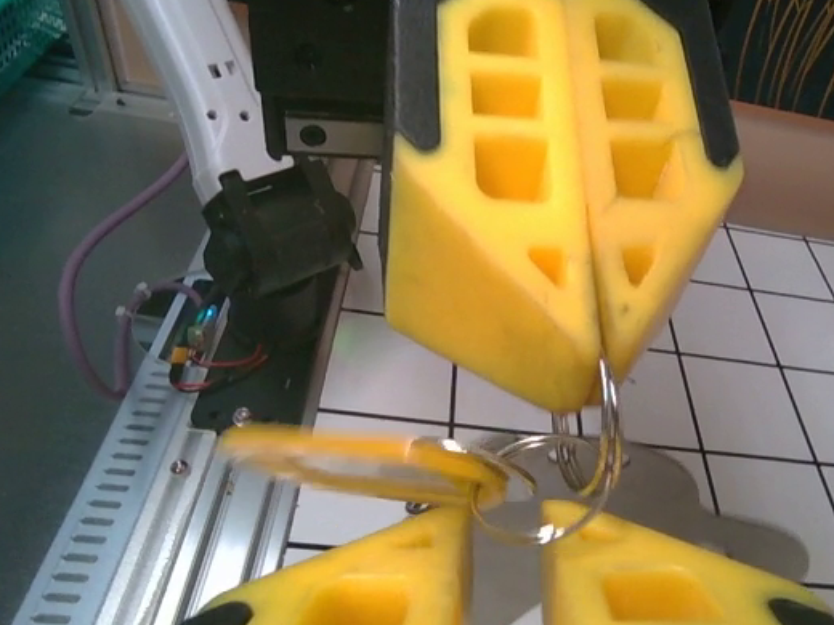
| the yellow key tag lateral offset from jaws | left by 10 millimeters |
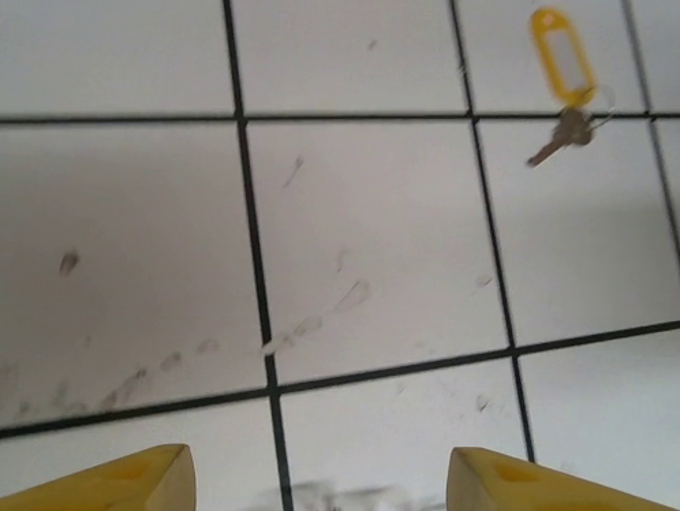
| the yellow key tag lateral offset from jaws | right by 117 millimeters |
